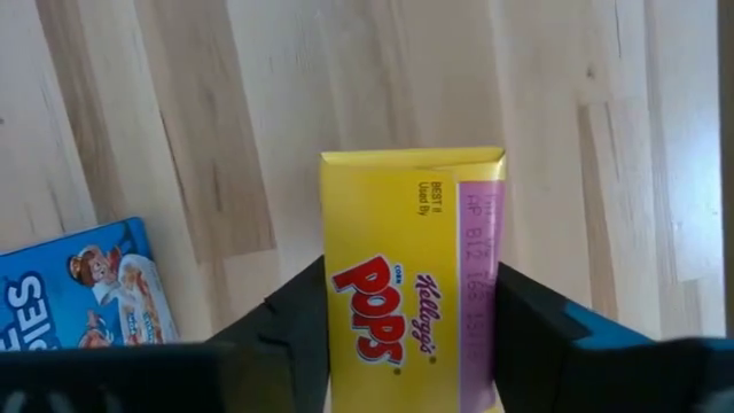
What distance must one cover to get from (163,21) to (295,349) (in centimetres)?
19.1

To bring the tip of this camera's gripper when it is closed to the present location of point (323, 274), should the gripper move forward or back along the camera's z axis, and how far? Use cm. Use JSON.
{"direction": "back", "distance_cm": 2.2}

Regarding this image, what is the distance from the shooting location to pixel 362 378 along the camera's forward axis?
8.5cm

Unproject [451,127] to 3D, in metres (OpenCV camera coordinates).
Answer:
(0.043, -0.043, 0.203)

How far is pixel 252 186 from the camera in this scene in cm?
19.7

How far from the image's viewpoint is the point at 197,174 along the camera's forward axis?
0.194 meters

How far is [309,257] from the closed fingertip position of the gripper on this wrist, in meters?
0.106

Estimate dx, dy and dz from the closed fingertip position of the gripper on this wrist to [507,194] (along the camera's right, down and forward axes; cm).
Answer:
(6.6, -2.6, 10.1)

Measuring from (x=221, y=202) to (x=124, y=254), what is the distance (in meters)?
0.050

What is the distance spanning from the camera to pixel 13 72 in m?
0.180

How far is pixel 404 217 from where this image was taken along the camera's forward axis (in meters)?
0.080

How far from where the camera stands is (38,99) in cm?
18.2

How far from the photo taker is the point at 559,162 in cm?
21.1

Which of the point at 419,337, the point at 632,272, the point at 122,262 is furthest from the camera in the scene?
the point at 632,272

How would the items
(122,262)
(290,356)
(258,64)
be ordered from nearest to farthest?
(290,356)
(122,262)
(258,64)

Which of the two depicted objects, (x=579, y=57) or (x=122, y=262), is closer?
(x=122, y=262)

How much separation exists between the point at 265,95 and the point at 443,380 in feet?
0.530

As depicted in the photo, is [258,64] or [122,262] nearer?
[122,262]

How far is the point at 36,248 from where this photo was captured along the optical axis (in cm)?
12.5

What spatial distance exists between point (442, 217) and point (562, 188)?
6.44 inches

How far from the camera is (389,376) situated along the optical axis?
0.085m

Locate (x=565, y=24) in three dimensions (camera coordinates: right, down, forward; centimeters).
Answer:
(10.5, -10.0, 20.1)

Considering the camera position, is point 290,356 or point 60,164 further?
point 60,164

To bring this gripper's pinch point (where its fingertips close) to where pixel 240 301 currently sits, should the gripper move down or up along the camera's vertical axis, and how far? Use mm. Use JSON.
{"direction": "down", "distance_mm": 33}

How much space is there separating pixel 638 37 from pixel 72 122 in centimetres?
30.5

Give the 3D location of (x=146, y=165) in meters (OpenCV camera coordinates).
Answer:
(-0.118, -0.021, 0.191)
